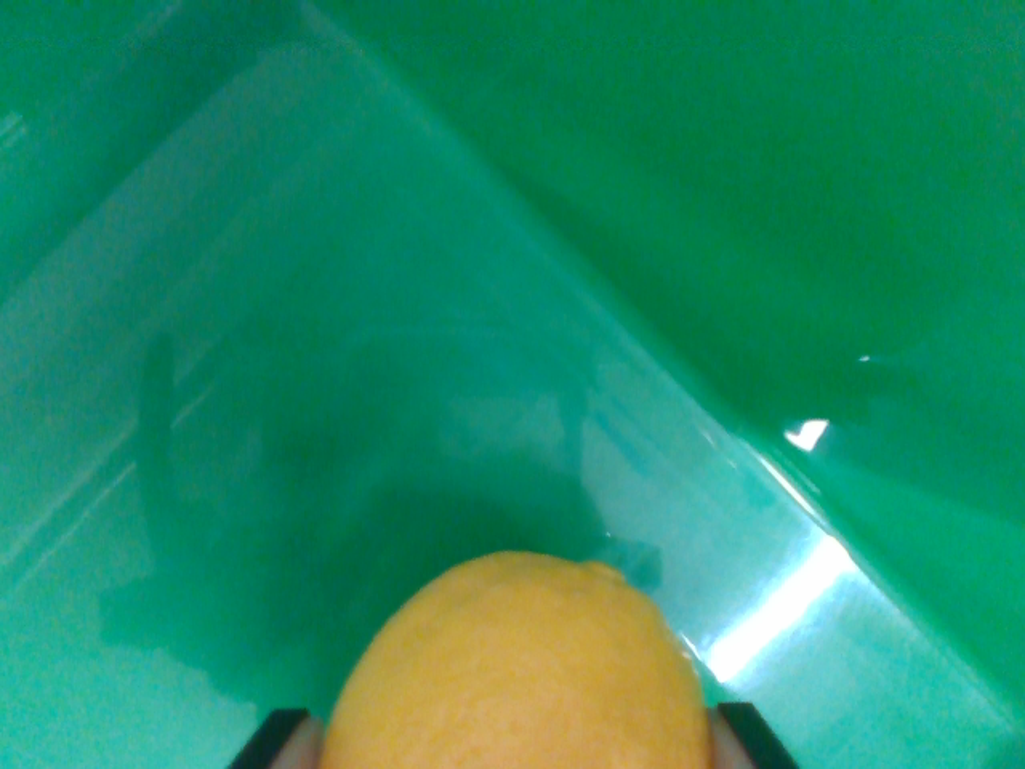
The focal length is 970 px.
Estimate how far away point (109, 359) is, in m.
0.157
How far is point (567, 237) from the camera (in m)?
0.168
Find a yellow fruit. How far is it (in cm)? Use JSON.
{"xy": [529, 660], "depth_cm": 11.9}
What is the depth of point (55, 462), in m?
0.156
